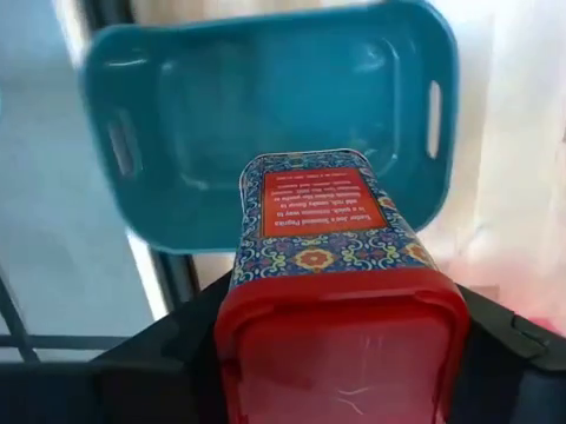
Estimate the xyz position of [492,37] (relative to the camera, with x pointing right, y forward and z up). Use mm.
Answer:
(107, 191, 90)

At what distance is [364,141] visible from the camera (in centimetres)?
21.7

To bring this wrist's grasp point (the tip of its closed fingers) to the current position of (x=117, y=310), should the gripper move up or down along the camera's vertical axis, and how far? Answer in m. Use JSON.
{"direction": "down", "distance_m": 0.344}

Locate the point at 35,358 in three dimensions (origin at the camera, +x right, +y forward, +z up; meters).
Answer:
(-1.017, 1.588, -0.605)

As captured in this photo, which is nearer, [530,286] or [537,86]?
[537,86]

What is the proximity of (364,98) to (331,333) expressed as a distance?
0.553 ft

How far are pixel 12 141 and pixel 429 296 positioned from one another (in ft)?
4.67

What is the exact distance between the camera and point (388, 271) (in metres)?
0.07

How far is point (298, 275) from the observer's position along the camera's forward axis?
0.07 m

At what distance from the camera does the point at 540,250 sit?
23.7cm

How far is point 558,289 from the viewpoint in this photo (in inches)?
9.75

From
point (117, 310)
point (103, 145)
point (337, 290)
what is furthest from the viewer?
point (117, 310)

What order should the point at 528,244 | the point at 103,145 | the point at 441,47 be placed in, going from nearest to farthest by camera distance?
the point at 441,47
the point at 103,145
the point at 528,244

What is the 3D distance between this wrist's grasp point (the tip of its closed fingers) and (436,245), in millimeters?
159

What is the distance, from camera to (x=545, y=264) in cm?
24.1

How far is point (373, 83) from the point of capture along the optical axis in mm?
203

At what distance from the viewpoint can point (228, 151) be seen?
22.7cm

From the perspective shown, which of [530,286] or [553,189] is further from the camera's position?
[530,286]

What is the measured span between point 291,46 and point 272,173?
0.11 metres

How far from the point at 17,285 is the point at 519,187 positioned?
65.85 inches

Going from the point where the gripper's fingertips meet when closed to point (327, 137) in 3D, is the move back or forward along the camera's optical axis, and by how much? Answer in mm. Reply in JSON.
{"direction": "forward", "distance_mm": 110}

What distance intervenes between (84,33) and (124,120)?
54 millimetres

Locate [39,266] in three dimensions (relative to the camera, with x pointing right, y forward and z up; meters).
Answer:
(-0.866, 1.378, -0.195)

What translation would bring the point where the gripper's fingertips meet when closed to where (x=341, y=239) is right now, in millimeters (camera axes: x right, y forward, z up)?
(-1, -28, 14)

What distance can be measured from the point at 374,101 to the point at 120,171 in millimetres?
137

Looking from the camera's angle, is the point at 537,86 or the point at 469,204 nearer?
the point at 537,86

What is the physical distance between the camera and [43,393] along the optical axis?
0.118 ft
